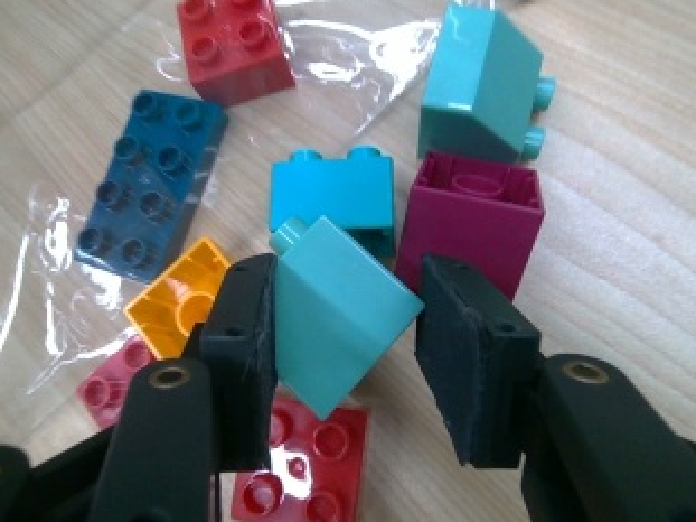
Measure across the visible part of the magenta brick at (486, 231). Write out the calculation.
Real size ≈ 3.0 cm
Edges: (406, 217), (534, 240)
Size in pixels = √((534 − 406)² + (240 − 217)²) = 130 px
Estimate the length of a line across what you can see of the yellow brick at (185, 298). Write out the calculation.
Real size ≈ 3.1 cm
Edges: (143, 338), (227, 260)
Size in pixels = √((227 − 143)² + (338 − 260)²) = 115 px
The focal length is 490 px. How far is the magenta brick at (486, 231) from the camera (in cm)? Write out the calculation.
Depth = focal length × real size / size in pixels = 490 × 3.0 / 130 = 11.3 cm
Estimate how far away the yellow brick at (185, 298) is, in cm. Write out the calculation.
Depth = focal length × real size / size in pixels = 490 × 3.1 / 115 = 13.2 cm
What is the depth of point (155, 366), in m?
0.071
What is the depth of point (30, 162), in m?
0.182
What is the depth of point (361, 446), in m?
0.120
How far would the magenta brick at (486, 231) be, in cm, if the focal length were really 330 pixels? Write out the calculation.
Depth = focal length × real size / size in pixels = 330 × 3.0 / 130 = 7.6 cm
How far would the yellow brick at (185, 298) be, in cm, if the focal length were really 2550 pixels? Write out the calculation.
Depth = focal length × real size / size in pixels = 2550 × 3.1 / 115 = 68.7 cm
